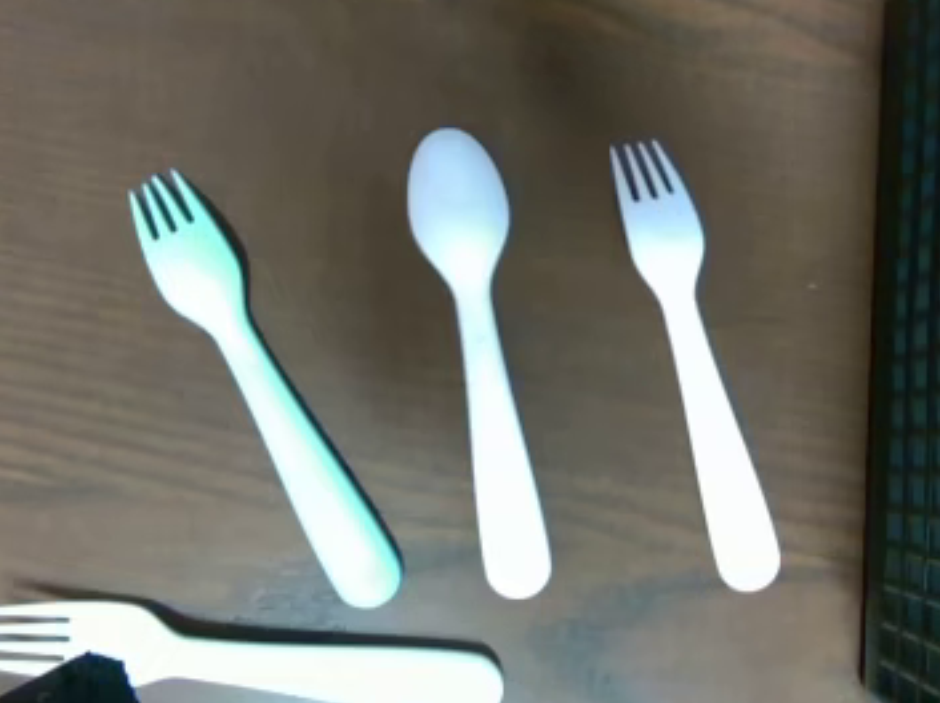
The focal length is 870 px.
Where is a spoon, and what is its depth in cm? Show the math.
Position in the image: (456, 195)
Edges: (442, 129), (534, 591)
Span in pixels = sqrt((534 - 442)^2 + (591 - 129)^2) = 471 px
True span ≈ 16.0 cm
Depth = focal length * true span / span in pixels = 870 * 16.0 / 471 = 29.6 cm
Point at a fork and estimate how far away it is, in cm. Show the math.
Position in the image: (659, 211)
Edges: (640, 144), (761, 586)
Span in pixels = sqrt((761 - 640)^2 + (586 - 144)^2) = 458 px
True span ≈ 15.9 cm
Depth = focal length * true span / span in pixels = 870 * 15.9 / 458 = 30.2 cm
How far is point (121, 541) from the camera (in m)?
0.278
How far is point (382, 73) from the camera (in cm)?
29.8
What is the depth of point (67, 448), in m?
0.279
